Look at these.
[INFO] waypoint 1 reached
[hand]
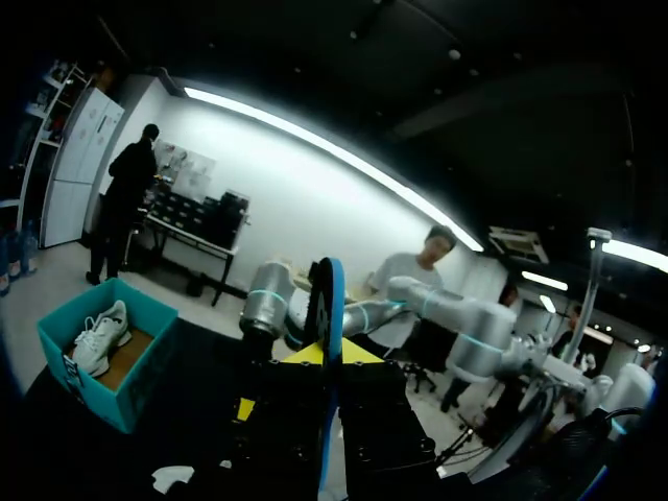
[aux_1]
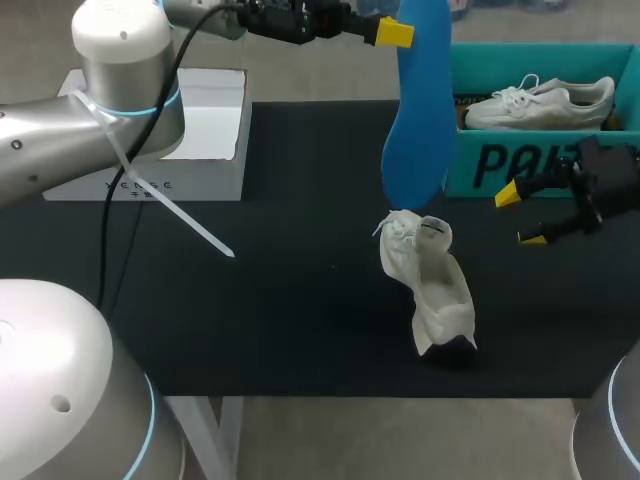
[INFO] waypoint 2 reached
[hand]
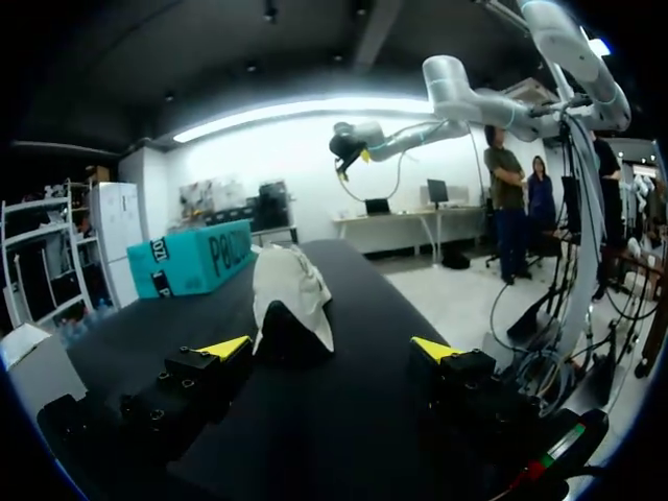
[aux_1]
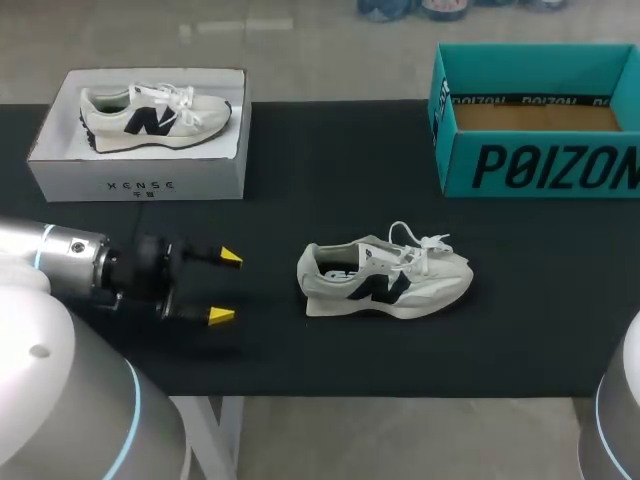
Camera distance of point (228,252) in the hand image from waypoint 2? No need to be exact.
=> 2 ft.
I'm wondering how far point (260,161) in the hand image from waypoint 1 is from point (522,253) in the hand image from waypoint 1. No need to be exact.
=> 16 ft.
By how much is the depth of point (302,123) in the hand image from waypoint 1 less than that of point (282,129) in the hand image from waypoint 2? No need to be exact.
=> 2 ft.
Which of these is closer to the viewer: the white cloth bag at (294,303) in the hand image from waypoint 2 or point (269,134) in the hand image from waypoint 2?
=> The white cloth bag at (294,303) in the hand image from waypoint 2.
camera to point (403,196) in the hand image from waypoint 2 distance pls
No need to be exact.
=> 11 ft.
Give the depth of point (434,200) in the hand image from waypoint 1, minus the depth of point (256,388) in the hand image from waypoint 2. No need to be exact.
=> 10 ft.
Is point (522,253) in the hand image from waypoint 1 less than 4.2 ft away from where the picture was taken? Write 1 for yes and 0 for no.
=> 0
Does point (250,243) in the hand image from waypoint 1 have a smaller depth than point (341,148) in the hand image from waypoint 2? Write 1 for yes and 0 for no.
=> 0
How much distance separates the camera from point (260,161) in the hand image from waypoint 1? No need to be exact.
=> 9 ft.
